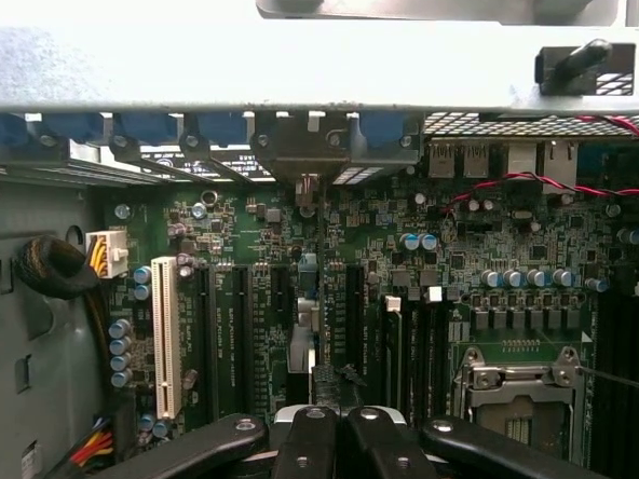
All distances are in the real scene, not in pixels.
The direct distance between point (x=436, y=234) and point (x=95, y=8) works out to 0.22 metres.
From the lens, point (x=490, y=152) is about 0.22 metres away.
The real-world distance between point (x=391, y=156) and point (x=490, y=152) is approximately 0.12 metres.
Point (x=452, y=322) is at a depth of 0.24 metres.
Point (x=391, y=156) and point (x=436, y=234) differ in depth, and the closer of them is point (x=391, y=156).
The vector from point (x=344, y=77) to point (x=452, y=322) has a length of 0.19 metres.
